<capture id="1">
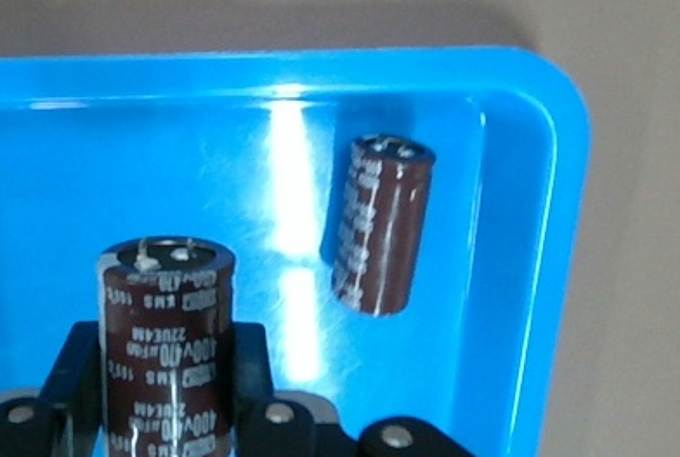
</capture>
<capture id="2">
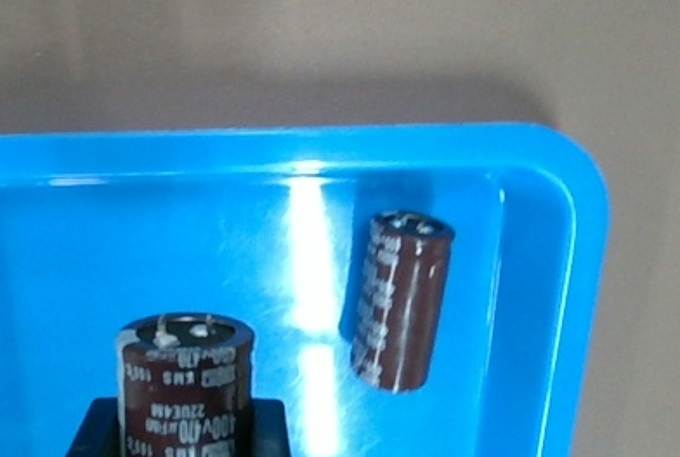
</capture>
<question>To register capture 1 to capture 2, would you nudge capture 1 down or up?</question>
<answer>down</answer>
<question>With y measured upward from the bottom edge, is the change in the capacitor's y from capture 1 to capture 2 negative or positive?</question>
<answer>negative</answer>
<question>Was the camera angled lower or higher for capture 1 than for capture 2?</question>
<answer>lower</answer>
